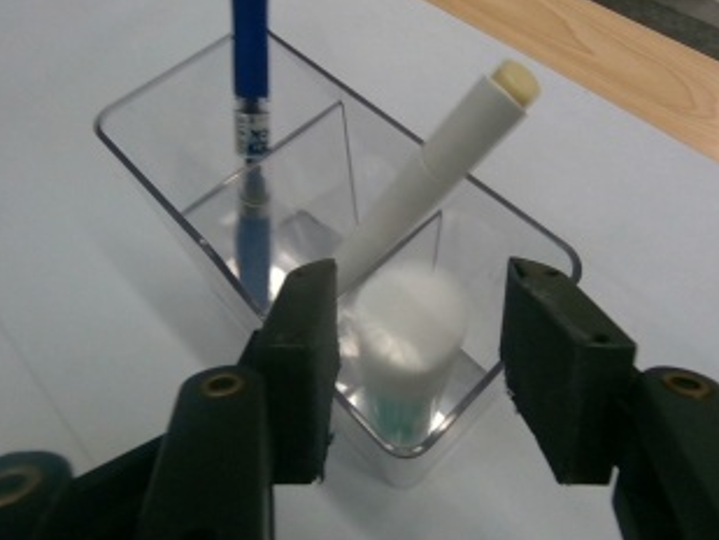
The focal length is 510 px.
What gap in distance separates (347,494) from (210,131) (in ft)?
0.457

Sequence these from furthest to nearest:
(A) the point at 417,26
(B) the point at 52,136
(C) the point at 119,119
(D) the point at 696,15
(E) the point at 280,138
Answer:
(D) the point at 696,15, (A) the point at 417,26, (B) the point at 52,136, (E) the point at 280,138, (C) the point at 119,119

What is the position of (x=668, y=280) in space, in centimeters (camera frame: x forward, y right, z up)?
(21.8, 13.7, -0.5)

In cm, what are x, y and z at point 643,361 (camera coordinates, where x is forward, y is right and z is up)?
(20.1, 11.6, -3.8)

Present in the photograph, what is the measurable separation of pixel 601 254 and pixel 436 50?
0.158m

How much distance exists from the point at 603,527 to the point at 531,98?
0.506 feet

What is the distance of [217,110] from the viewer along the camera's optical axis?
0.172m

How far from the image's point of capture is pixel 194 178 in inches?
7.16

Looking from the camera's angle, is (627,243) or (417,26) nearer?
(627,243)

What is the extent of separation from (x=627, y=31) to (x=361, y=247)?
29.2 cm

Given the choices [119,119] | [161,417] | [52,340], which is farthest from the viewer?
[52,340]

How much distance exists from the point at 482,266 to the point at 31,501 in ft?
0.397

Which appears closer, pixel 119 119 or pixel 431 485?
pixel 119 119

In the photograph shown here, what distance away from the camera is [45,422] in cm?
20.8

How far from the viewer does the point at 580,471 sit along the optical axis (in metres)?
0.075

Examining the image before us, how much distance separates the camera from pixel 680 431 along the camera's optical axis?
59 mm

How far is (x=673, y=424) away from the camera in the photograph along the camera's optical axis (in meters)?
0.060

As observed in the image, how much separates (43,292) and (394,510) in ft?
0.609

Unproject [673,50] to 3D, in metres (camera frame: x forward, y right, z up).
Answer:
(0.312, 0.199, 0.139)

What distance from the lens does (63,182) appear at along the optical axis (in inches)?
10.57

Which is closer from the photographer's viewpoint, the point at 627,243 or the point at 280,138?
the point at 280,138

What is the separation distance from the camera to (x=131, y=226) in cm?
25.2

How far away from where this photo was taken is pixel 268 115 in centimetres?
17.2
